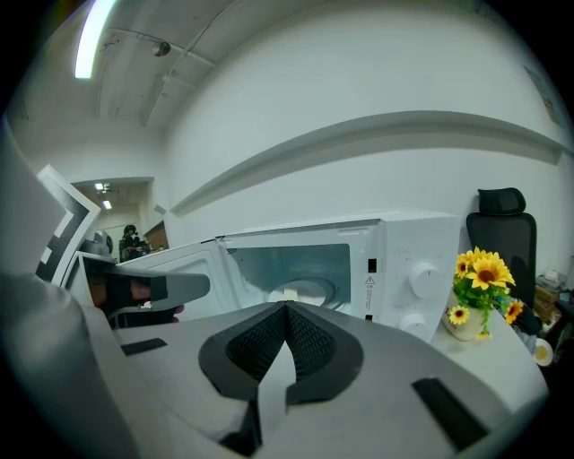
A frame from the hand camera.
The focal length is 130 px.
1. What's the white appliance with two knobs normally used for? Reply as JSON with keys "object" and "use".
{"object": "microwave", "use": "heating food"}
2. What's nearer the camera in this picture, the spot at (288, 276) or the spot at (225, 166)?
Of the spot at (288, 276) and the spot at (225, 166), nearest the camera position is the spot at (288, 276).
3. Can you see whether the spot at (300, 291) or the spot at (398, 226) is farther from the camera?
Out of the spot at (300, 291) and the spot at (398, 226), the one further from the camera is the spot at (300, 291).
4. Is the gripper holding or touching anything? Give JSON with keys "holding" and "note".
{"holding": null, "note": "nothing clearly visible in the gripper's grasp"}
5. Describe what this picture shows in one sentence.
A wide-angle gripper camera view of a white microwave with its door open, with a pot of sunflowers and a black office chair off to the right in a white-walled room.
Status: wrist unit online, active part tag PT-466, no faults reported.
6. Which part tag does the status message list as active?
The active part tag is PT-466.
7. Camera-wise, the spot at (292, 155) or the spot at (281, 252), which is closer?
The nearer to the camera, of the spot at (292, 155) and the spot at (281, 252), is the spot at (281, 252).
